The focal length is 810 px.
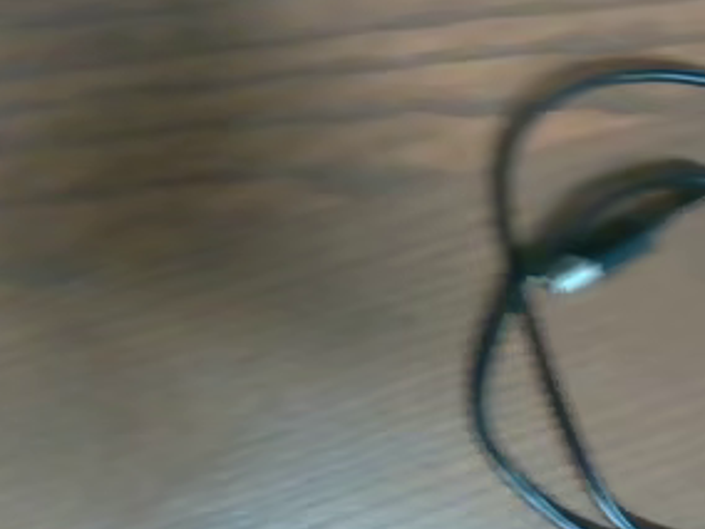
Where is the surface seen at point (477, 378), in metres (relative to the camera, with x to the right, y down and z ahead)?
(0.035, 0.032, 0.223)

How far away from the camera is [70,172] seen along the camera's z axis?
220mm

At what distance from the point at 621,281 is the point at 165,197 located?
0.132 metres

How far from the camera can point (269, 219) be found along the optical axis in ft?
0.736

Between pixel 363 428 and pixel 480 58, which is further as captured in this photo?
pixel 480 58

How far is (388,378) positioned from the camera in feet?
0.724

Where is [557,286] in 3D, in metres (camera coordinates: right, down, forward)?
(0.059, 0.006, 0.230)

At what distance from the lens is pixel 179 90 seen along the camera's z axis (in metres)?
0.228

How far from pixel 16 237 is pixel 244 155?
0.208 ft

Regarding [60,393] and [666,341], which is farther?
[666,341]

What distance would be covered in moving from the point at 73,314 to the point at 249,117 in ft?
0.233

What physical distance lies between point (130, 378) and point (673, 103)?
17.9 cm

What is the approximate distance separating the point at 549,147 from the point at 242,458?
125 millimetres

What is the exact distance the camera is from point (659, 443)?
22.7 centimetres

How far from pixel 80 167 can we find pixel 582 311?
0.145 m

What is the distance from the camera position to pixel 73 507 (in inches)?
8.06

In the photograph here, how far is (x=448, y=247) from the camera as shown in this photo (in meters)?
0.230

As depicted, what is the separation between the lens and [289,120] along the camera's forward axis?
23.0 centimetres

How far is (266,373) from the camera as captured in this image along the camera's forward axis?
0.217 m

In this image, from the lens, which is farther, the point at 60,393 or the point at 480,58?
the point at 480,58

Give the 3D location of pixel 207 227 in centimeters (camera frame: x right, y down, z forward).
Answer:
(-3.9, -1.0, 22.2)
